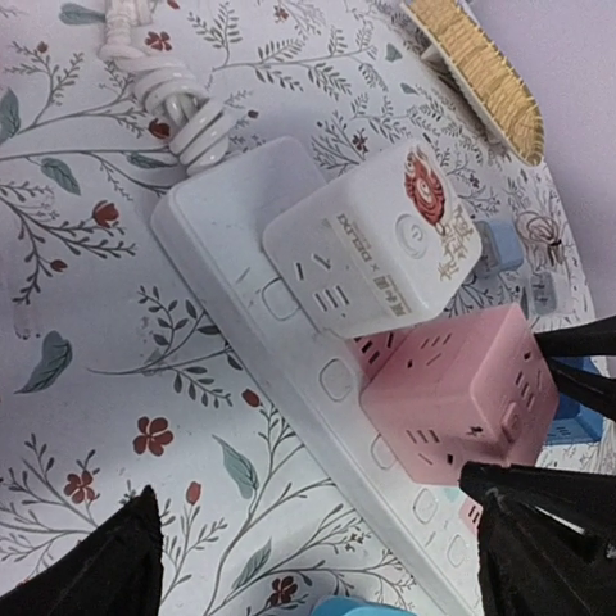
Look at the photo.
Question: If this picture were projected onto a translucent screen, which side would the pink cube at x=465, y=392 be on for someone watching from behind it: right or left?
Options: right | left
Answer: left

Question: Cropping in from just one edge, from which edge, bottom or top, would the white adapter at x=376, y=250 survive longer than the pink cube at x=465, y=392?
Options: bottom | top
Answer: bottom

